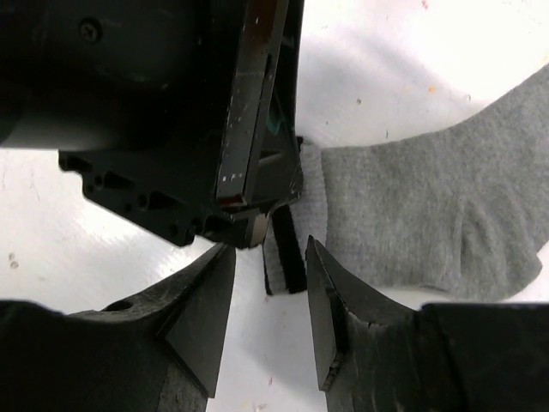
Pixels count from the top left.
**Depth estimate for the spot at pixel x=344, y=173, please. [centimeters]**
19.4

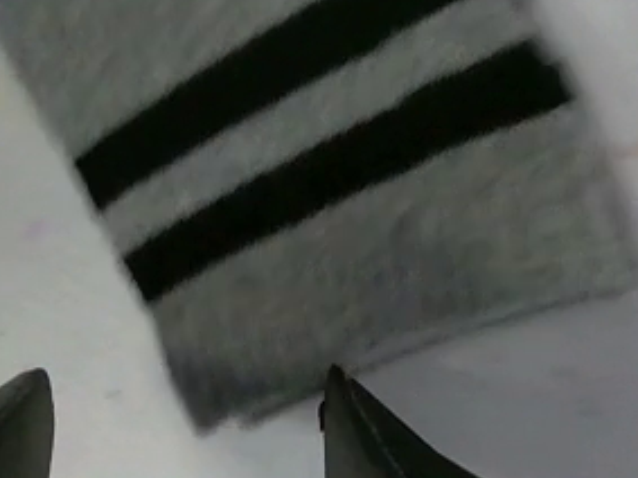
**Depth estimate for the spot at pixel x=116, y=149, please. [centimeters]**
15.8

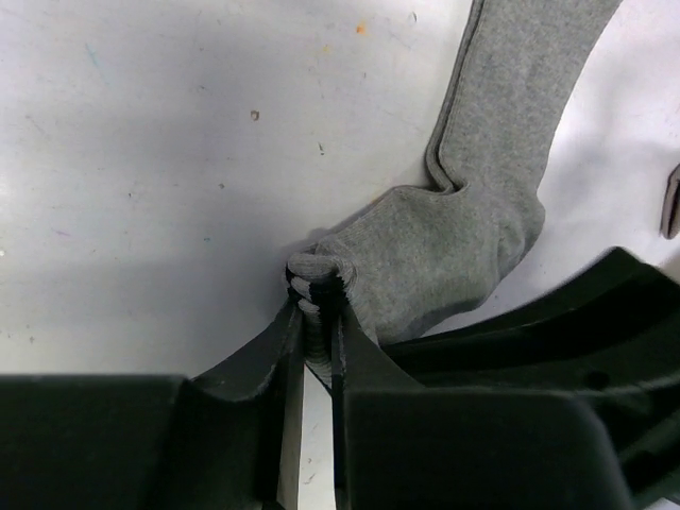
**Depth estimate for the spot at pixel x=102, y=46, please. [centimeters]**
9.5

